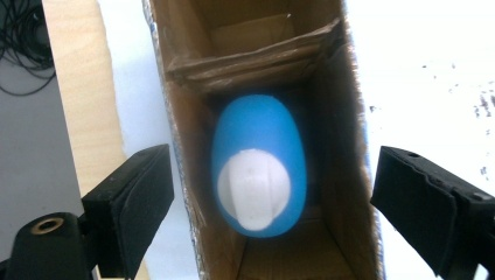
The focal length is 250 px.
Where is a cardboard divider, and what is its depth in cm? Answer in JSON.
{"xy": [325, 250], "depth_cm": 21.9}
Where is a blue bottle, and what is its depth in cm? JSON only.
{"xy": [258, 166], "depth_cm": 11.1}
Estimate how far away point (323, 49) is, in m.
0.158
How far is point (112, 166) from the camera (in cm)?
33.4
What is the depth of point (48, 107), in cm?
101.5
